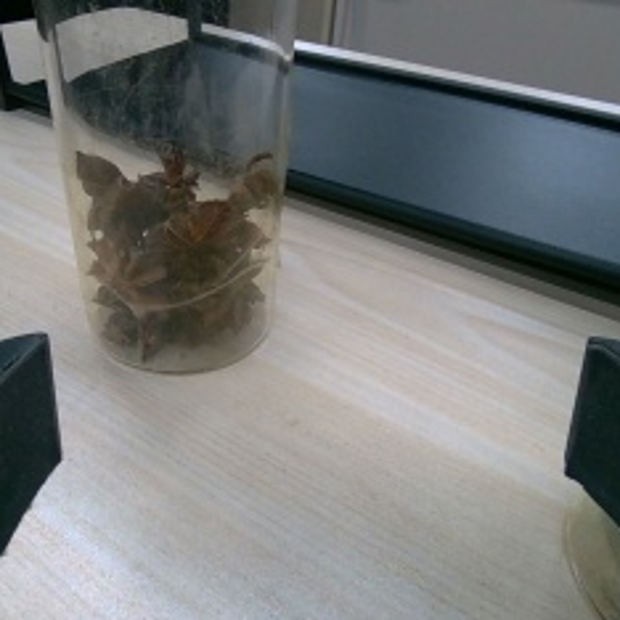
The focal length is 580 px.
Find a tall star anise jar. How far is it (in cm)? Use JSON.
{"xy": [165, 67], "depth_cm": 13.2}
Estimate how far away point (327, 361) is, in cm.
19.1
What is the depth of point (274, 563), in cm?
13.5
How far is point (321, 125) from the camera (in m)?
0.343
